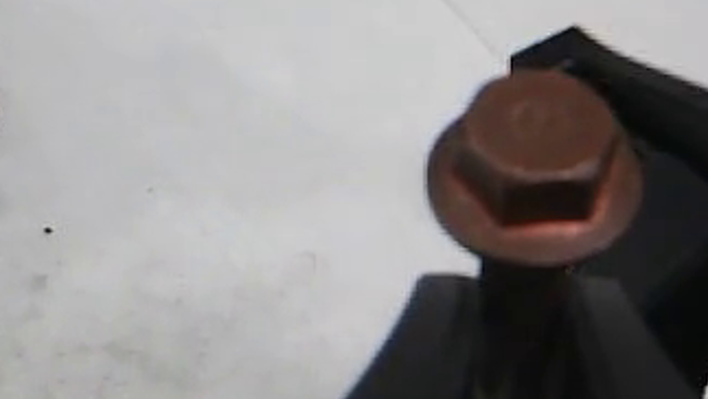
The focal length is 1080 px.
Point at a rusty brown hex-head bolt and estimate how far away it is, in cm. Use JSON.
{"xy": [533, 174], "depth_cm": 9.4}
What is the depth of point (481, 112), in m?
0.098
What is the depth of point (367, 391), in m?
0.089
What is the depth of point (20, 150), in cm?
51.6
